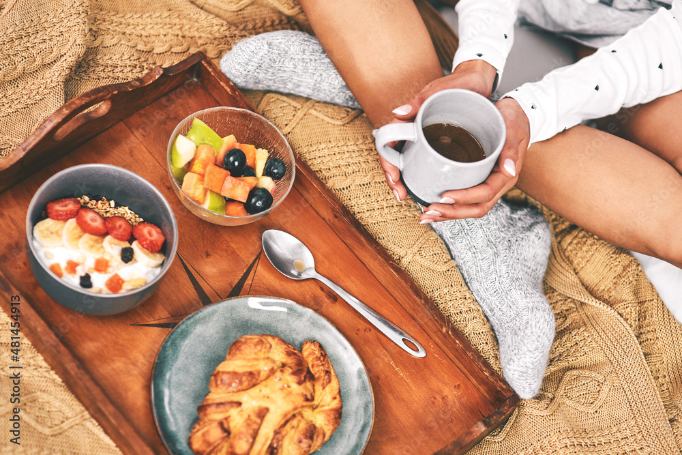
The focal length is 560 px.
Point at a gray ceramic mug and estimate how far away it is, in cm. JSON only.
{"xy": [432, 164], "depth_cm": 43.0}
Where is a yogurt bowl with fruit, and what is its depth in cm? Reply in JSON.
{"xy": [99, 238], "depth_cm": 45.2}
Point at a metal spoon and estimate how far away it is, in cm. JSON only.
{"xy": [305, 269], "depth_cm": 53.4}
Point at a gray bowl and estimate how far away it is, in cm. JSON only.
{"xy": [123, 196], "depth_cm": 47.3}
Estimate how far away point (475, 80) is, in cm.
54.9
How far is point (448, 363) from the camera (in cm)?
54.4
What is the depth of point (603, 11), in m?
0.68
